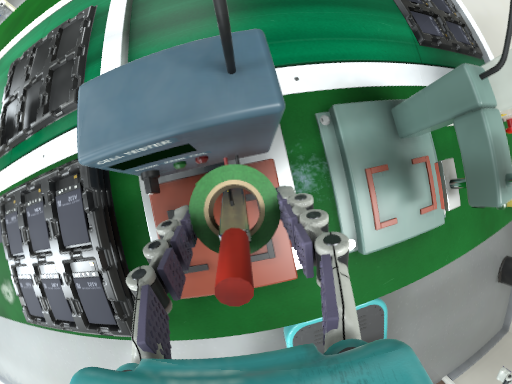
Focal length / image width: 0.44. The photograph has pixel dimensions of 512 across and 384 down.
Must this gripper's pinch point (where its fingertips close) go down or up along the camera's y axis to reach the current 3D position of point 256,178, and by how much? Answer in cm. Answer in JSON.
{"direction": "up", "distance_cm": 2.8}

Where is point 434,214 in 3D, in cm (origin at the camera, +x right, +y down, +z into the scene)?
(26.6, 3.4, 26.5)

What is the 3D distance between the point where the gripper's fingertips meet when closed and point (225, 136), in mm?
66

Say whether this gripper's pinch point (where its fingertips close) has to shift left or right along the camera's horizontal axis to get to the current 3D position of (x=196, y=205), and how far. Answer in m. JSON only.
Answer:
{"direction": "left", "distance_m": 0.027}

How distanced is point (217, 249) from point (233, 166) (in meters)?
0.057

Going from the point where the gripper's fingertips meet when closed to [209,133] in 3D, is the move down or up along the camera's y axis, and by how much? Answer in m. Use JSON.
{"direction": "up", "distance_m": 0.060}

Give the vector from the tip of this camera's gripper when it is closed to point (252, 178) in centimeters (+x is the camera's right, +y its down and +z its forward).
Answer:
(1.1, -2.8, 0.4)

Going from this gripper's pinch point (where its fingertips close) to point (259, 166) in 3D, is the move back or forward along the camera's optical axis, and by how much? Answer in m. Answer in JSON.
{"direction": "forward", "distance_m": 0.115}

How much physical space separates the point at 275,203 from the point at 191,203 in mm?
57

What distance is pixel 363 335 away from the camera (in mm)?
790

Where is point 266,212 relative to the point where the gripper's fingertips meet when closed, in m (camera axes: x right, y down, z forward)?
(0.020, -0.006, 0.002)

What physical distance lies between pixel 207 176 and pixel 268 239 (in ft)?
0.193

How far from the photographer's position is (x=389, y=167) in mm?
265

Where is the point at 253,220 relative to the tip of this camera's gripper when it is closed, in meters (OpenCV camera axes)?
(0.010, 0.014, 0.114)

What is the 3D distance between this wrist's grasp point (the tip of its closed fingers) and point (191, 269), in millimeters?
146

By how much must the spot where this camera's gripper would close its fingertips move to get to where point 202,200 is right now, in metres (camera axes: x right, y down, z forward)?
(-0.023, -0.014, 0.002)

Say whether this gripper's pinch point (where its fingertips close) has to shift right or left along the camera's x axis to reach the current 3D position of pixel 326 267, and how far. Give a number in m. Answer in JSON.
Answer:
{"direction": "right", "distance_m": 0.039}

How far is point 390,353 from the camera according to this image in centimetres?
3.0

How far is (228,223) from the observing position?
0.136m

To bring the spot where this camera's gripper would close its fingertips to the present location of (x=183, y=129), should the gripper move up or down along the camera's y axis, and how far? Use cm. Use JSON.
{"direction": "up", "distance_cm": 5.9}
